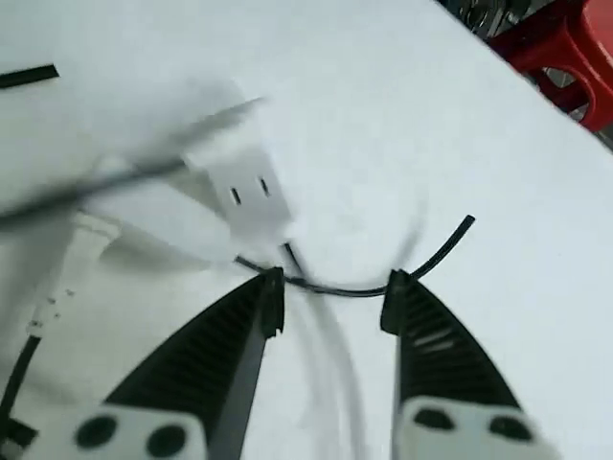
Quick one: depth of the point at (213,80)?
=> 19.5 cm.
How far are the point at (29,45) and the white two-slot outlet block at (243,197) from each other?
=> 10.2 cm.
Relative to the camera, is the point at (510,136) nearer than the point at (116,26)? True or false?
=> False.
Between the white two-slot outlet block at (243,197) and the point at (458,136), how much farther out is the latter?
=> 5.5 cm.
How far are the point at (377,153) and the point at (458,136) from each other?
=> 5.5 cm.
